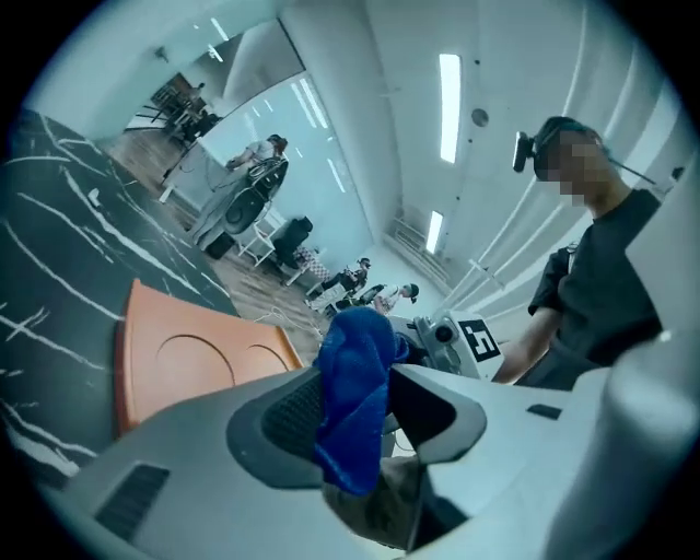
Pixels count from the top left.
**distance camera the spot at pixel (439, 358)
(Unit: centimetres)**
That's 14.9 cm.

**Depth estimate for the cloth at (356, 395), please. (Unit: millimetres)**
Around 74 mm.

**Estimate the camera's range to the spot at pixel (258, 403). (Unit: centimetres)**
About 4.6 cm.

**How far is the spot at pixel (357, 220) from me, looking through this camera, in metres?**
Its depth is about 3.895 m.

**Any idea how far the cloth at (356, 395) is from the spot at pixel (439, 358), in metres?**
Close to 0.116 m.

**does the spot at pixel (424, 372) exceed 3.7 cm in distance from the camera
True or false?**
true

